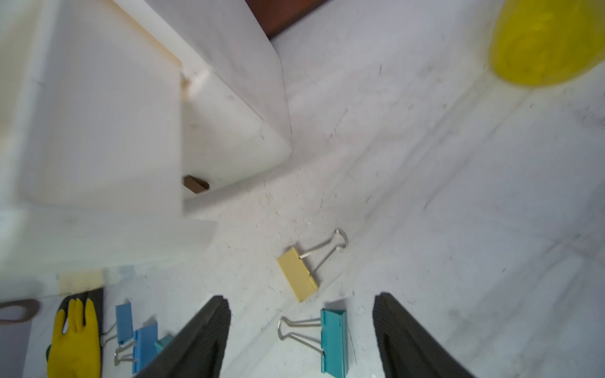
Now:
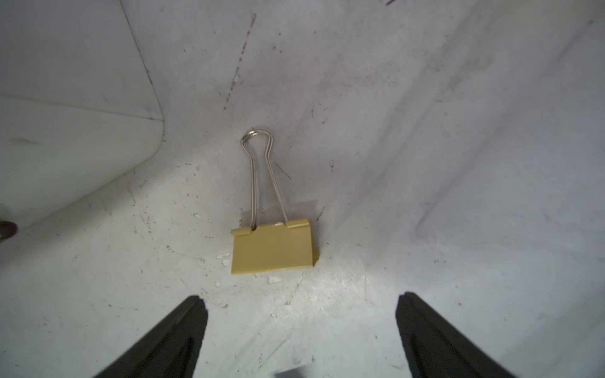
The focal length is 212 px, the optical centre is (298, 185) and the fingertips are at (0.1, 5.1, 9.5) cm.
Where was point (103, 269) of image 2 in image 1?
[233, 223]
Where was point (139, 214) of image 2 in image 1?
[265, 193]
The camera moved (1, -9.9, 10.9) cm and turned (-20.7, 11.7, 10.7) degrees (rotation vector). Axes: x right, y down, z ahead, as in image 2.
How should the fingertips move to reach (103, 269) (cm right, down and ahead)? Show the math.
Same point in image 1: (233, 223)
Lens distortion: small
Without the rotation = (233, 223) rotated by (20.7, -11.7, -10.7) degrees = (184, 162)
Shift in y = 162 - 269 = -107 px
Pixels from centre = 162 - 185 = -23 px
Depth = (focal length × move down - pixels from centre × move ahead) / shift = (212 × (-9.9) - (-23) × 10.9) / (-107) = (-2098.8 - (-250.7)) / (-107) = -1848.1 / (-107) = 17.3 cm
Right of the camera ≈ -15.9 cm
Down from the camera ≈ 6.5 cm
Offset = (right, down, depth) - fingertips = (-15.9, 6.5, 17.3) - (0.1, 5.1, 9.5) = (-16.0, 1.4, 7.8) cm
Would closing now pinch that exact spot? no
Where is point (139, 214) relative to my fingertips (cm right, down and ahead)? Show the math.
Same point in image 1: (265, 193)
Lens distortion: small
Without the rotation = (265, 193) rotated by (20.7, -11.7, -10.7) degrees = (210, 124)
Shift in y = 124 - 214 = -90 px
Pixels from centre = 124 - 185 = -61 px
Depth = (focal length × move down - pixels from centre × move ahead) / shift = (212 × (-9.9) - (-61) × 10.9) / (-90) = (-2098.8 - (-664.9)) / (-90) = -1433.9 / (-90) = 15.9 cm
Right of the camera = (x - centre x) × depth / focal length = (139 - 298) × 15.9 / 212 = -11.9 cm
Down from the camera = (y - centre y) × depth / focal length = (214 - 185) × 15.9 / 212 = 2.2 cm
Offset = (right, down, depth) - fingertips = (-11.9, 2.2, 15.9) - (0.1, 5.1, 9.5) = (-12.0, -2.9, 6.4) cm
Would closing now pinch that exact spot? no
